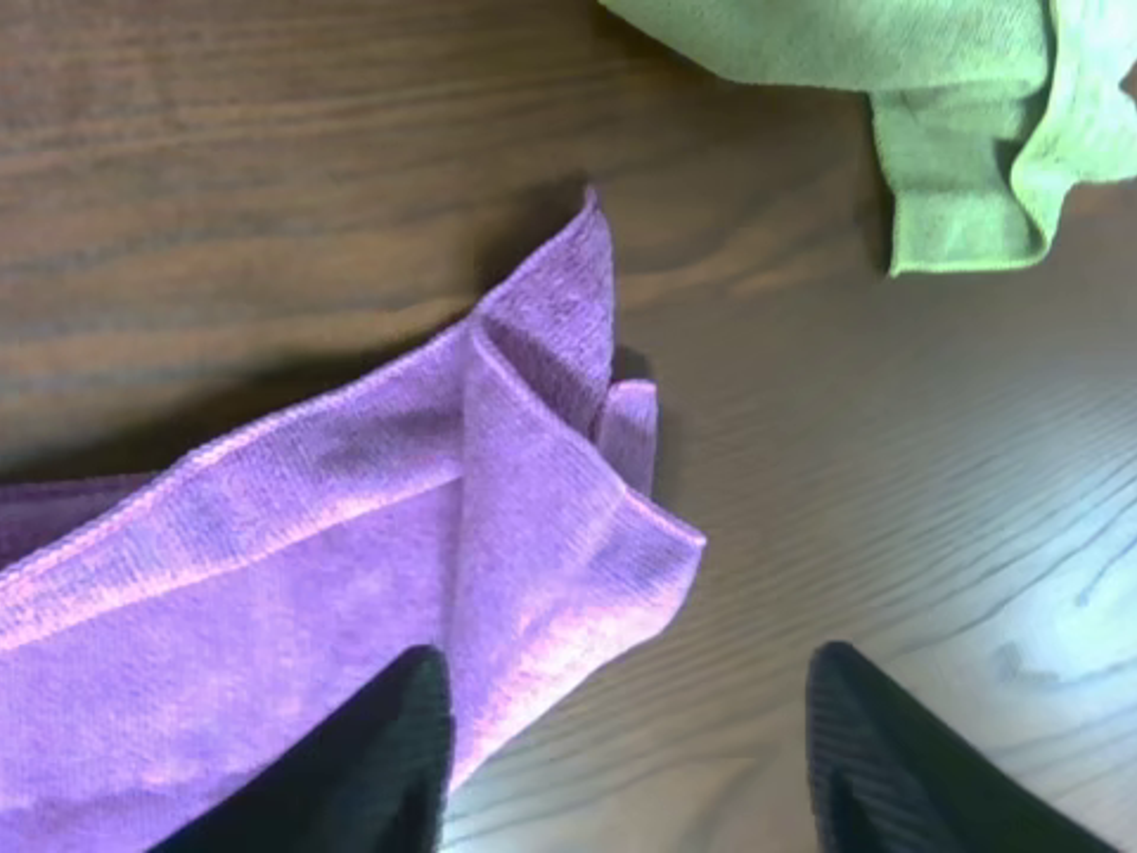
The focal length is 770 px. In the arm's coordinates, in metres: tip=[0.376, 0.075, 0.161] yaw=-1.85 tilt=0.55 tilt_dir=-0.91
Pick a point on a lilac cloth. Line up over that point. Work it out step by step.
Lilac cloth: pixel (422, 510)
Spot straight below the gripper: (458, 544)
Offset right in the picture ≈ -0.009 m
Offset up in the picture ≈ 0.008 m
Picture right, in the arm's axes = (cos(yaw), sin(yaw)) = (cos(-1.85), sin(-1.85)) = (-0.276, -0.961)
Picture up, in the arm's axes = (-sin(yaw), cos(yaw)) = (0.961, -0.276)
Move = offset right * picture right + offset up * picture up = -0.009 * (-0.276, -0.961) + 0.008 * (0.961, -0.276) = (0.010, 0.006) m
Target = tip + move = (0.376, 0.075) + (0.010, 0.006) = (0.386, 0.081) m
Length of the move = sqrt(0.010^2 + 0.006^2) = 0.012 m
Lined up before moving (within 0.02 m)? 0.012 < 0.02, so yes
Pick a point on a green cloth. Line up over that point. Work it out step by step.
Green cloth: pixel (1007, 119)
Spot straight below the gripper: (458, 544)
Offset right in the picture ≈ 0.209 m
Offset up in the picture ≈ 0.154 m
Picture right, in the arm's axes = (cos(yaw), sin(yaw)) = (cos(-1.85), sin(-1.85)) = (-0.276, -0.961)
Picture up, in the arm's axes = (-sin(yaw), cos(yaw)) = (0.961, -0.276)
Move = offset right * picture right + offset up * picture up = 0.209 * (-0.276, -0.961) + 0.154 * (0.961, -0.276) = (0.090, -0.243) m
Target = tip + move = (0.376, 0.075) + (0.090, -0.243) = (0.466, -0.168) m
Length of the move = sqrt(0.090^2 + (-0.243)^2) = 0.259 m
Lined up before moving (within 0.02 m)? 0.259 >= 0.02, so no
